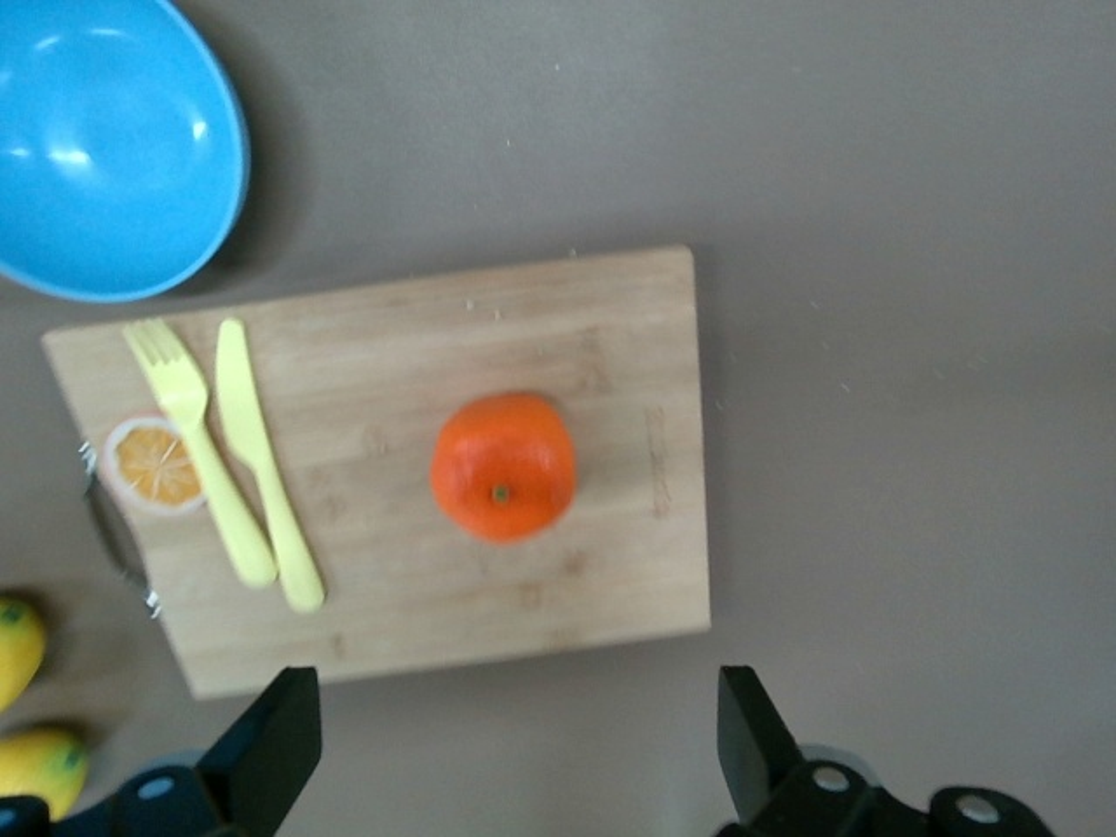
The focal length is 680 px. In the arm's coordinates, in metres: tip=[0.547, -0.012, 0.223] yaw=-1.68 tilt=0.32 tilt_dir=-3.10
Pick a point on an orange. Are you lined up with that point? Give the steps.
Orange: at (506, 466)
Spot straight below the gripper: (521, 401)
Offset right in the image ≈ -0.008 m
Offset up in the image ≈ -0.020 m
Image right, in the arm's axes = (cos(yaw), sin(yaw)) = (cos(-1.68), sin(-1.68)) = (-0.109, -0.994)
Image up, in the arm's axes = (-sin(yaw), cos(yaw)) = (0.994, -0.109)
Move = offset right × image right + offset up × image up = -0.008 × (-0.109, -0.994) + (-0.020) × (0.994, -0.109) = (-0.019, 0.010) m
Goal = tip + move = (0.547, -0.012) + (-0.019, 0.010) = (0.528, -0.002) m
Length of the move = √((-0.019)² + 0.010²) = 0.021 m
Lined up (within 0.02 m)? 0.021 ≥ 0.02, so no
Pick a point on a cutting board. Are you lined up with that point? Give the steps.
Cutting board: at (361, 367)
Spot straight below the gripper: (521, 401)
Offset right in the image ≈ -0.082 m
Offset up in the image ≈ 0.014 m
Image right, in the arm's axes = (cos(yaw), sin(yaw)) = (cos(-1.68), sin(-1.68)) = (-0.109, -0.994)
Image up, in the arm's axes = (-sin(yaw), cos(yaw)) = (0.994, -0.109)
Move = offset right × image right + offset up × image up = -0.082 × (-0.109, -0.994) + 0.014 × (0.994, -0.109) = (0.023, 0.080) m
Goal = tip + move = (0.547, -0.012) + (0.023, 0.080) = (0.570, 0.068) m
Length of the move = √(0.023² + 0.080²) = 0.083 m
Lined up (within 0.02 m)? 0.083 ≥ 0.02, so no
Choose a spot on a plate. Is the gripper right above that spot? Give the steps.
Plate: at (122, 122)
Spot straight below the gripper: (521, 401)
Offset right in the image ≈ -0.174 m
Offset up in the image ≈ 0.132 m
Image right, in the arm's axes = (cos(yaw), sin(yaw)) = (cos(-1.68), sin(-1.68)) = (-0.109, -0.994)
Image up, in the arm's axes = (-sin(yaw), cos(yaw)) = (0.994, -0.109)
Move = offset right × image right + offset up × image up = -0.174 × (-0.109, -0.994) + 0.132 × (0.994, -0.109) = (0.150, 0.159) m
Goal = tip + move = (0.547, -0.012) + (0.150, 0.159) = (0.697, 0.147) m
Length of the move = √(0.150² + 0.159²) = 0.219 m
Lined up (within 0.02 m)? 0.219 ≥ 0.02, so no
